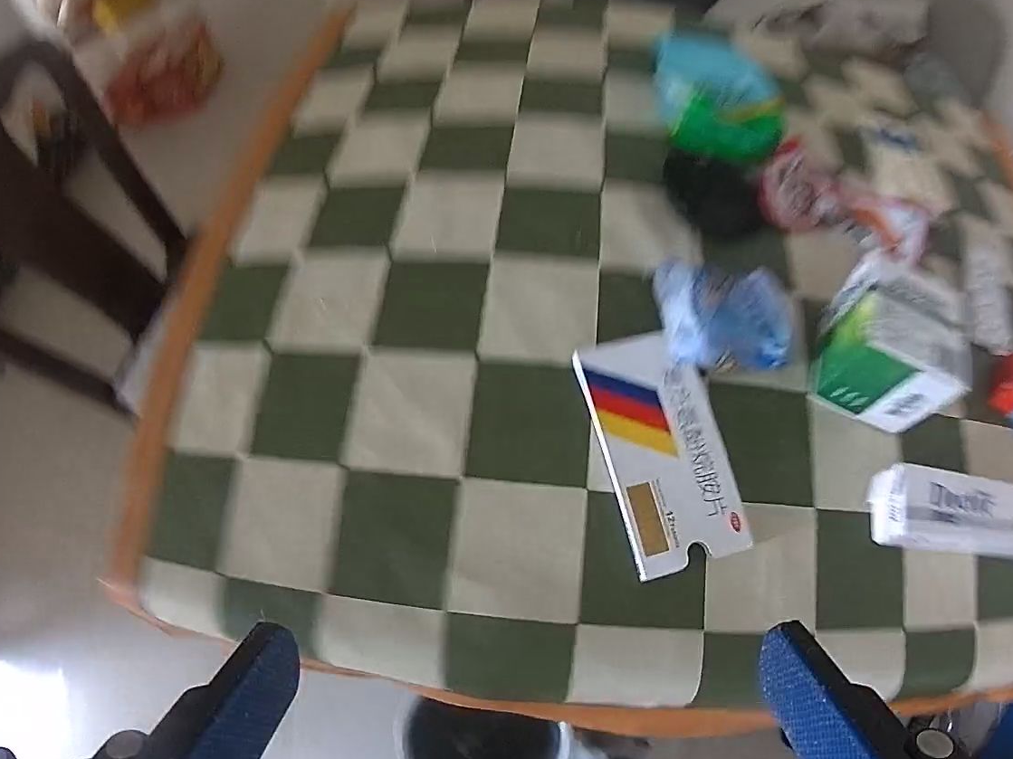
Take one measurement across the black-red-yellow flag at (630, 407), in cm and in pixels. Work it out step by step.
Physical span ≈ 3.6 cm
Edges: (620, 439), (639, 384)
Span in the image = √((639 − 620)² + (439 − 384)²) = 58 px
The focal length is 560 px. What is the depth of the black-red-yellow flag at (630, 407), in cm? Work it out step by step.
Distance = focal length × physical span / span in the image = 560 × 3.6 / 58 = 34.8 cm
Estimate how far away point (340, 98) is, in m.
0.402
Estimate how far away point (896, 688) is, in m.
0.290
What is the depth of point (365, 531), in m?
0.336
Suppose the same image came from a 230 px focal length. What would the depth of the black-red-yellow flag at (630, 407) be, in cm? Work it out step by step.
Distance = focal length × physical span / span in the image = 230 × 3.6 / 58 = 14.3 cm
